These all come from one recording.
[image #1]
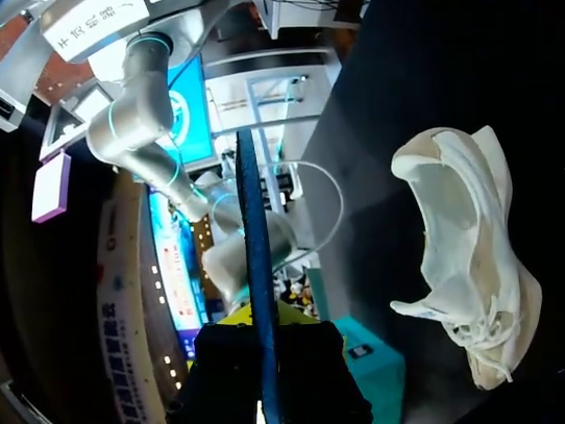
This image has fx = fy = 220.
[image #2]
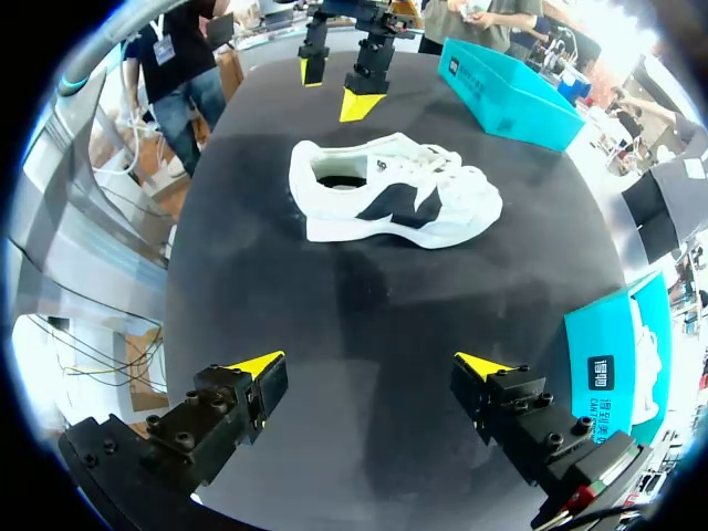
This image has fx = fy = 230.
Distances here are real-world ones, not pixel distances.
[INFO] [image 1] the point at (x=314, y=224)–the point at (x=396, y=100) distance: 28in
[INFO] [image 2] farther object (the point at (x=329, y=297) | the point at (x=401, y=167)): The point at (x=329, y=297)
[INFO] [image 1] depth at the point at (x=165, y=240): 233in
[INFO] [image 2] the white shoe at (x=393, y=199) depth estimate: 10in
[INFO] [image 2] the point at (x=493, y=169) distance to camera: 15in
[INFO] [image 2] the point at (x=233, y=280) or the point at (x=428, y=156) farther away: The point at (x=233, y=280)
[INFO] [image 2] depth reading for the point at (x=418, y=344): 11in
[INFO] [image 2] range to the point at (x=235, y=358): 10in
